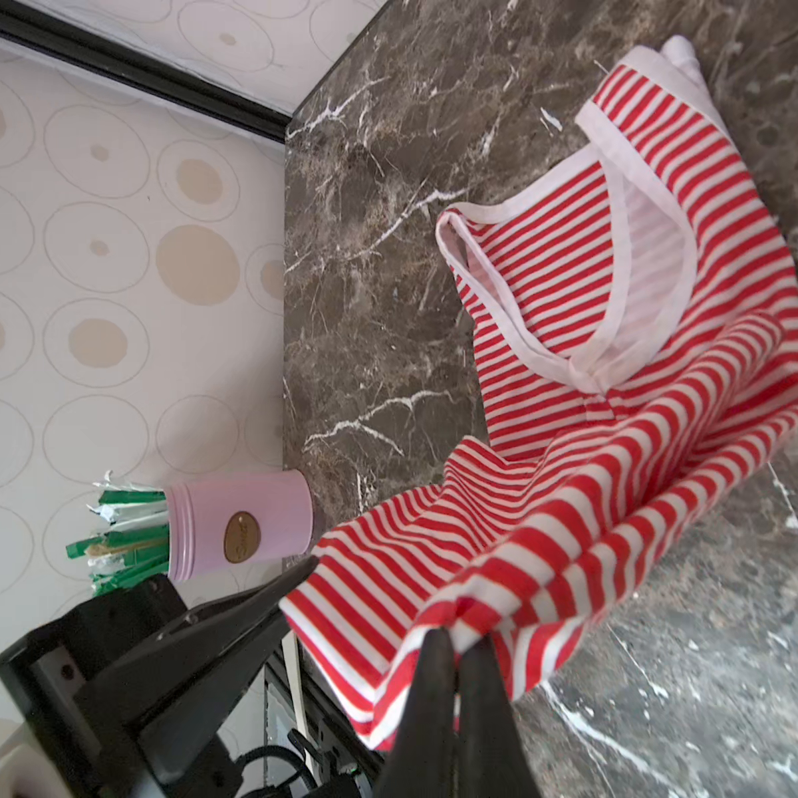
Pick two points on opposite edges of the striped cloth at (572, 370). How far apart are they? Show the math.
Physical size: about 26.4 cm
Edge pixels: (299, 637), (756, 192)
Size in pixels = sqrt((756 - 299)^2 + (637 - 192)^2) = 638 px
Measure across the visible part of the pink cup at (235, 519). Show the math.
Physical size: about 9.6 cm
Edge pixels: (227, 475), (244, 560)
Size in pixels = sqrt((244 - 227)^2 + (560 - 475)^2) = 87 px
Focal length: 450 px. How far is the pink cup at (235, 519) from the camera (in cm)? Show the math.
Distance = focal length * physical size / size in pixels = 450 * 9.6 / 87 = 49.7 cm
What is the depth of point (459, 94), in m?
0.365
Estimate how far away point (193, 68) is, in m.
0.588
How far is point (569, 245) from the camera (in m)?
0.277
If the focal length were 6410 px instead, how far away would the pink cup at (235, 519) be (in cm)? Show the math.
Distance = focal length * physical size / size in pixels = 6410 * 9.6 / 87 = 707.3 cm
